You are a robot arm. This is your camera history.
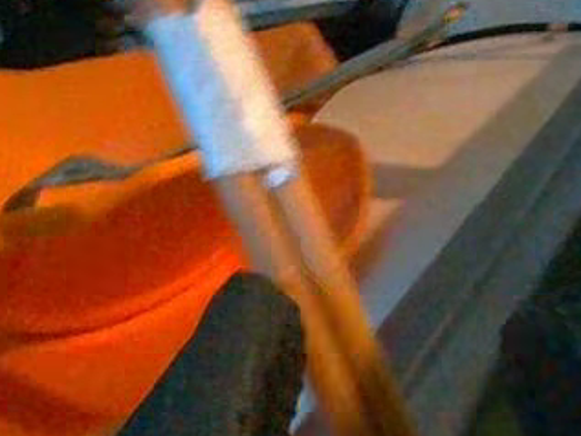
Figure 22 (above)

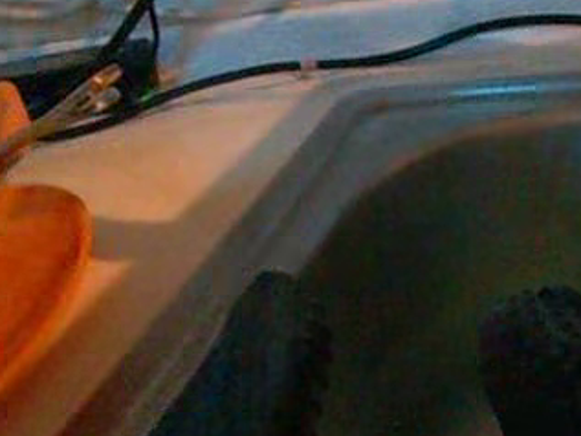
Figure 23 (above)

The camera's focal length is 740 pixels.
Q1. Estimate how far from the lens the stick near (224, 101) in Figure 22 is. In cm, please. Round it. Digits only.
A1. 12

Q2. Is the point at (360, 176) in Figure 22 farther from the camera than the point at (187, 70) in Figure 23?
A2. no

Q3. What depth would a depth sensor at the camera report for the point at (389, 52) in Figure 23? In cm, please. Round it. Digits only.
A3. 42

